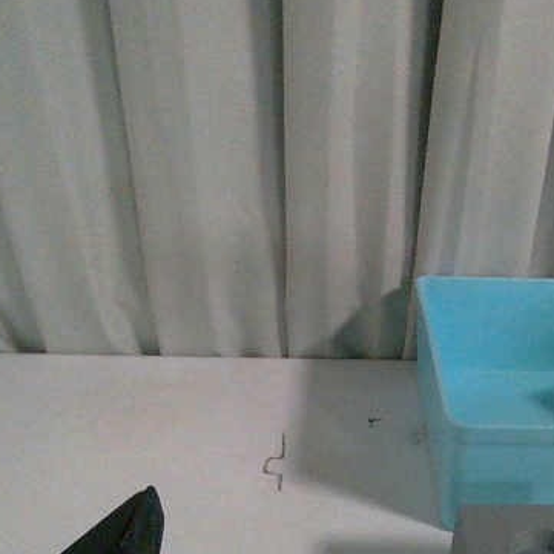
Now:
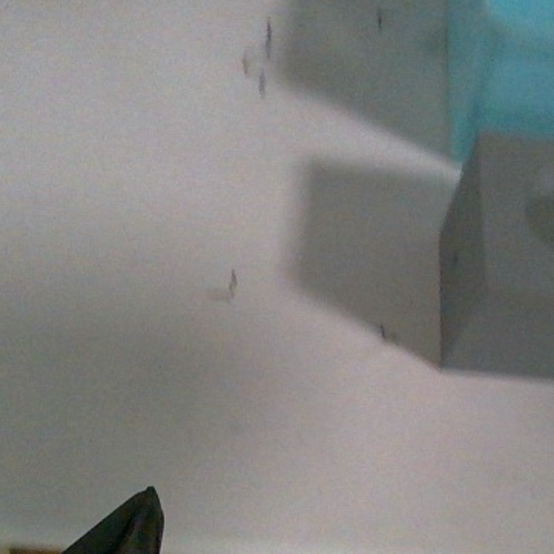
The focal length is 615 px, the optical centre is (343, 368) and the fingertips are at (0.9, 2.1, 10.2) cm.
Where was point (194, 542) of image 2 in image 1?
out of view
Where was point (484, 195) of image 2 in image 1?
out of view
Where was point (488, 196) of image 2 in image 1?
out of view
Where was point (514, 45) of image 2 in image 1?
[475, 434]
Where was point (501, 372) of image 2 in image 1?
out of view
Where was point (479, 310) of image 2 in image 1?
out of view
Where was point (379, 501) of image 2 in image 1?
out of view
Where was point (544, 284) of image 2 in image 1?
out of view
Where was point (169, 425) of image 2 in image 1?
out of view
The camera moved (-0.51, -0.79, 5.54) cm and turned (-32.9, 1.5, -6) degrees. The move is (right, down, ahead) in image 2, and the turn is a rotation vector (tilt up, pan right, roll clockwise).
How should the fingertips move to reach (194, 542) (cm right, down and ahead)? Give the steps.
Match in image 1: out of view, so can't triangulate
Depth: about 27.4 cm
Right of the camera = (x - centre x) * depth / focal length = (194 - 343) * 27.4 / 615 = -6.6 cm
Down from the camera = (y - centre y) * depth / focal length = (542 - 368) * 27.4 / 615 = 7.8 cm
From the fingertips = (right, down, depth) - fingertips = (-6.6, 7.8, 27.4) - (0.9, 2.1, 10.2) = (-7.5, 5.7, 17.2) cm
Would the fingertips close on that exact spot? no
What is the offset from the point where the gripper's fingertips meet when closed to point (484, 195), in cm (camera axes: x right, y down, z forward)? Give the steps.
Match in image 1: out of view, so can't triangulate
Depth: about 27.3 cm
Right of the camera = (x - centre x) * depth / focal length = (484 - 343) * 27.3 / 615 = 6.3 cm
Down from the camera = (y - centre y) * depth / focal length = (195 - 368) * 27.3 / 615 = -7.7 cm
From the fingertips = (right, down, depth) - fingertips = (6.3, -7.7, 27.3) - (0.9, 2.1, 10.2) = (5.4, -9.8, 17.1) cm
Would the fingertips close on that exact spot? no
